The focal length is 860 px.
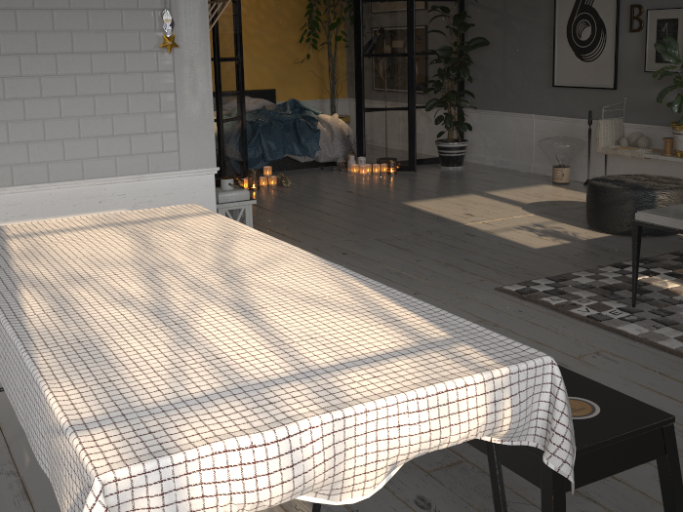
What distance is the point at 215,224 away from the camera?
2.75 m

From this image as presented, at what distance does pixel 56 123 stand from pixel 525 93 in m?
5.28

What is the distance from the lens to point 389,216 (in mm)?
6763

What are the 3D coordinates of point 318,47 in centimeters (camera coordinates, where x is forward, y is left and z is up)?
(1154, 31, 282)

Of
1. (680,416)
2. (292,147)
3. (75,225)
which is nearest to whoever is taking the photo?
(75,225)

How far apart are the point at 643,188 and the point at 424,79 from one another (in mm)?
4018

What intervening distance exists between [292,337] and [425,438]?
1.24ft

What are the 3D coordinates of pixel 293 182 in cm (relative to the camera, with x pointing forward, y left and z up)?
(849, 47, 72)

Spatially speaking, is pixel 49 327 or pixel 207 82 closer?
pixel 49 327

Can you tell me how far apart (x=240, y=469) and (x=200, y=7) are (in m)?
4.32

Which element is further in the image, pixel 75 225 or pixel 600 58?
pixel 600 58

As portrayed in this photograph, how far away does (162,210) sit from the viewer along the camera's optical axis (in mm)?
3018

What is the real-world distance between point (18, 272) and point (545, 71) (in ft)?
23.1

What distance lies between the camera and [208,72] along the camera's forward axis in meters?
5.23

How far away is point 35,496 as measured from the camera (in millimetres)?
2707

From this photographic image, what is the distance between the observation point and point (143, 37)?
500 centimetres

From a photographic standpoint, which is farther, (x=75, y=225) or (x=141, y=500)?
(x=75, y=225)

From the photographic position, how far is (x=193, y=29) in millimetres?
5133

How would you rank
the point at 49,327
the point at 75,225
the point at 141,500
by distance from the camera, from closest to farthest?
the point at 141,500
the point at 49,327
the point at 75,225

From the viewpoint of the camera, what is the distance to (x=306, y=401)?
1390 millimetres

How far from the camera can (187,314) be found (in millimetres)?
1849

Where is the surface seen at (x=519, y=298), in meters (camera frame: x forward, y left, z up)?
(4.54, -0.94, -0.23)

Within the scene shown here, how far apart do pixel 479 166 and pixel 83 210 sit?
5.25 metres
